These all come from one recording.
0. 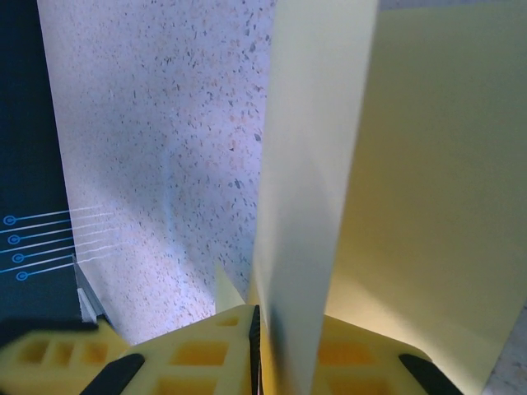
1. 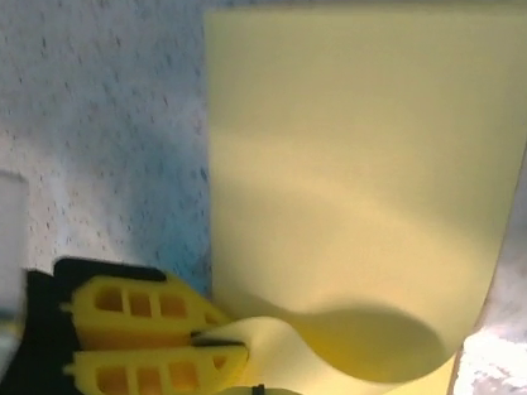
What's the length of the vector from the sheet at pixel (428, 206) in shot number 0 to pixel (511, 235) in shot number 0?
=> 1.9 cm
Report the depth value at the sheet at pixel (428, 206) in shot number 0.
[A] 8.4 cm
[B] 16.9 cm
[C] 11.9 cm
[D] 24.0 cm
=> A
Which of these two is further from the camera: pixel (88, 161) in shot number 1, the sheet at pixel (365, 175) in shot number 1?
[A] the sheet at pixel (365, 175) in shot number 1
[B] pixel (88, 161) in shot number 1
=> B
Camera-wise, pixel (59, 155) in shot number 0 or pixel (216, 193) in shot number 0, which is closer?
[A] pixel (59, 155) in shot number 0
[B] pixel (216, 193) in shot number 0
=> B
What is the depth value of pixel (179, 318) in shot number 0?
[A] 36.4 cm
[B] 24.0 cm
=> B
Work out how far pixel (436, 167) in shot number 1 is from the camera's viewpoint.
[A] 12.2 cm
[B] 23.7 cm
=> A
